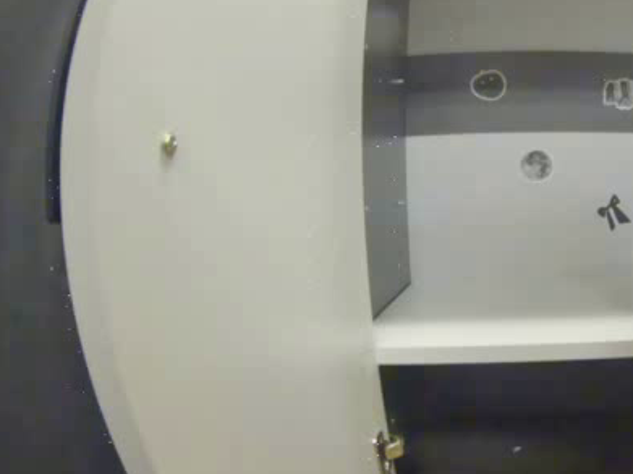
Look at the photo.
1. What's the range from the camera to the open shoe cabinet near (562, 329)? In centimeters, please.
around 37.0 cm
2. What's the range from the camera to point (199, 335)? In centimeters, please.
around 19.0 cm
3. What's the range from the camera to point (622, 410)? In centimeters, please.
around 55.3 cm
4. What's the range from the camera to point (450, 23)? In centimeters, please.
around 55.4 cm
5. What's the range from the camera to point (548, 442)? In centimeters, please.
around 53.0 cm
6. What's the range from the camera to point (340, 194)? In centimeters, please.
around 34.0 cm
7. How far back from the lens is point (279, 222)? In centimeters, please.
around 25.9 cm
